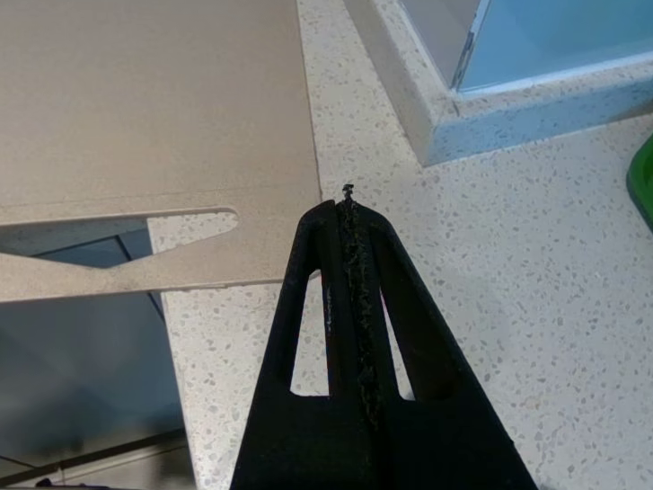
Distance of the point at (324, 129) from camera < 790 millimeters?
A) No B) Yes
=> B
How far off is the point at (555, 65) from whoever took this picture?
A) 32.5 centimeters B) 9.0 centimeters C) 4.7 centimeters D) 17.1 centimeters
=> A
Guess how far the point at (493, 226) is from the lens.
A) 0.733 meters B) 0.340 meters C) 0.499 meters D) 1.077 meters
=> B
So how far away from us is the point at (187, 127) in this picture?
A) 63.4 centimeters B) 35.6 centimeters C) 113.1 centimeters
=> B
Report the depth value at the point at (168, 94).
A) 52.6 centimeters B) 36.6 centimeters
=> B
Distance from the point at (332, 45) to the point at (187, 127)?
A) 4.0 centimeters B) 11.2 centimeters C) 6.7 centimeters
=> B
